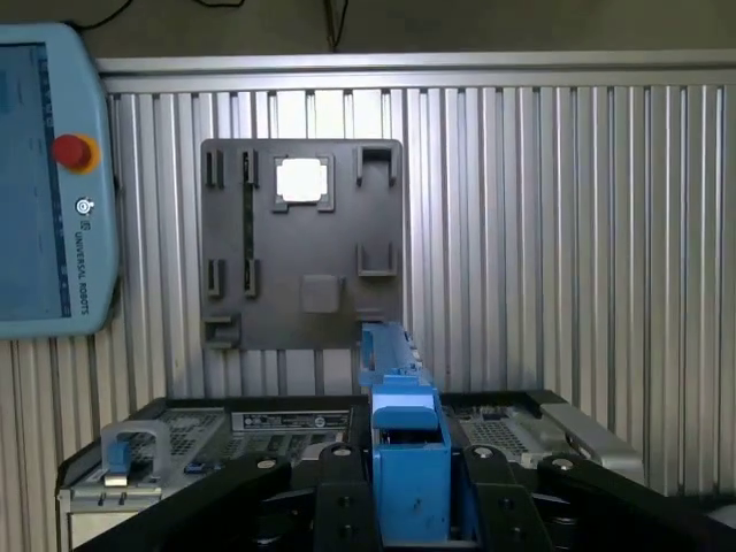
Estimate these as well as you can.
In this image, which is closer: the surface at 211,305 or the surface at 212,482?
the surface at 212,482
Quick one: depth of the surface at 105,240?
about 42.8 cm
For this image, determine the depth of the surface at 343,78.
about 46.8 cm
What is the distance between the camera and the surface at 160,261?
about 46.8 cm
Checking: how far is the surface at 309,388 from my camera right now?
about 48.2 cm
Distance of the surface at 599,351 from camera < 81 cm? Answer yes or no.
yes
